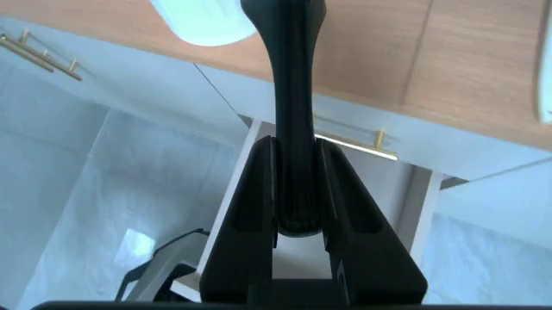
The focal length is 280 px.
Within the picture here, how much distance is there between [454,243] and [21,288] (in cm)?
162.9

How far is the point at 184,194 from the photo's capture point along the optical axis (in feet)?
3.511

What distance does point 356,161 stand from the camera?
61.5 centimetres

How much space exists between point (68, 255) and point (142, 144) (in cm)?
56.8

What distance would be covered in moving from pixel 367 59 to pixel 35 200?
1.284m

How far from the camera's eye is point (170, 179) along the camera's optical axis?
1092 mm

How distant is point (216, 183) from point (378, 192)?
628 mm

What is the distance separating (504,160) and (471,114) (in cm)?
11.5

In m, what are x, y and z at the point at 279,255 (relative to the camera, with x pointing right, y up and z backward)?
(0.010, -0.223, -0.614)

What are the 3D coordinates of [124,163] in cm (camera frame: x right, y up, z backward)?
(-61.5, -3.8, -114.8)

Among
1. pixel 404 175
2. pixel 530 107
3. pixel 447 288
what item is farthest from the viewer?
pixel 447 288

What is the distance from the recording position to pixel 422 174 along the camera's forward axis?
0.519m

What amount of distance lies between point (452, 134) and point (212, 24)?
0.243m

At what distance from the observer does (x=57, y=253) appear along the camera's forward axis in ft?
3.863

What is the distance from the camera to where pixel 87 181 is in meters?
1.179

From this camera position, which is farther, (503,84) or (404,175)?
(404,175)

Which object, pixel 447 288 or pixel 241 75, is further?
pixel 447 288

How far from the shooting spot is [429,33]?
257 mm

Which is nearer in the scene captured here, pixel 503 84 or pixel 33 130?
pixel 503 84

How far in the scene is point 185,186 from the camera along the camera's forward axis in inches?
42.24

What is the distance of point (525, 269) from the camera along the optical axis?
31.33 inches

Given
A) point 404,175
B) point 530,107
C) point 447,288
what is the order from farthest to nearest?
point 447,288 > point 404,175 > point 530,107

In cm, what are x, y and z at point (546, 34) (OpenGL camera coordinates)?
(22.8, 10.0, -23.3)
